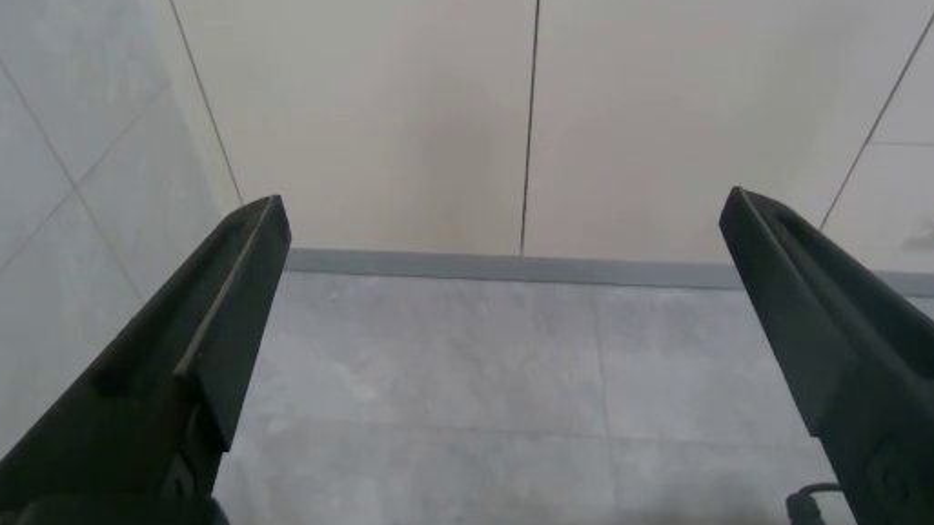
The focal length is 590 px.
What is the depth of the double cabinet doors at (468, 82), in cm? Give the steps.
True span ≈ 79.5 cm
Edges: (204, 82), (893, 82)
Span in pixels = 893 - 204 = 689 px
Distance from the camera = focal length * true span / span in pixels = 590 * 79.5 / 689 = 68.1 cm
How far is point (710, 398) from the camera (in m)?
0.829
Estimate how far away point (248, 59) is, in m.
0.680
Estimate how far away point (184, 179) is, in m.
0.741
